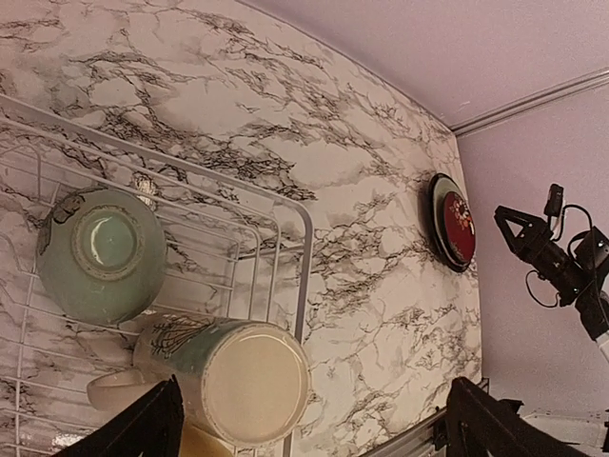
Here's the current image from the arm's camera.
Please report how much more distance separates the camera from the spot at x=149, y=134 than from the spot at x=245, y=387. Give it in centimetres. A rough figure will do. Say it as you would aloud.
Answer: fifteen centimetres
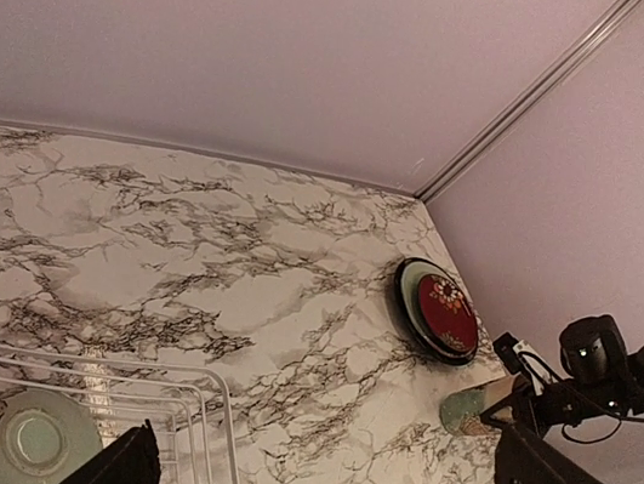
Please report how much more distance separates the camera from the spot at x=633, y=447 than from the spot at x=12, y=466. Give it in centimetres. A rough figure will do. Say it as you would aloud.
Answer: thirty-six centimetres
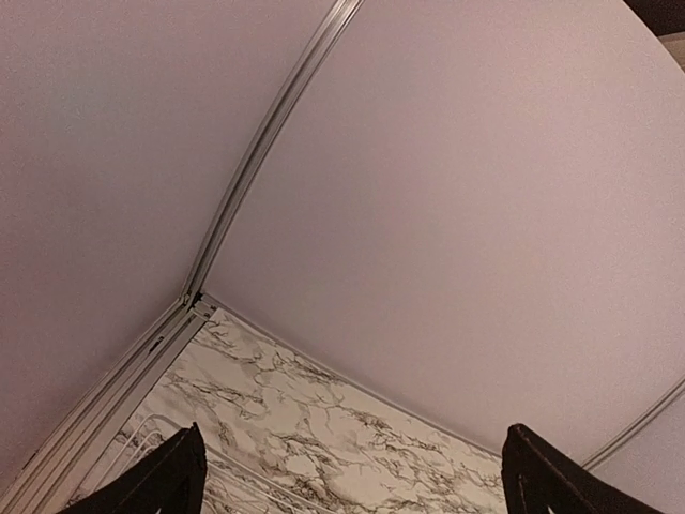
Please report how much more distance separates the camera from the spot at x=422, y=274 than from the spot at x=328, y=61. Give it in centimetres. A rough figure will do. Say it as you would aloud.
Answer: thirteen centimetres
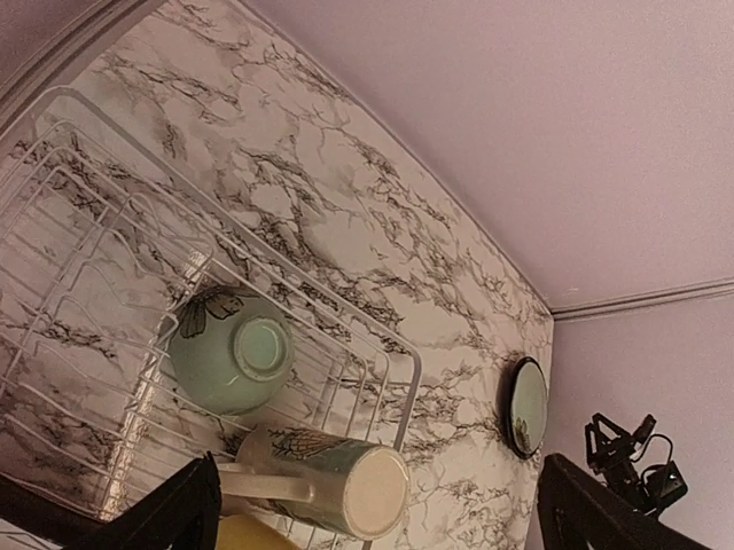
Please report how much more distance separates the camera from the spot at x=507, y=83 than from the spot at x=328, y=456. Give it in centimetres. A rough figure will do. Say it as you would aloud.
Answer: twenty-three centimetres
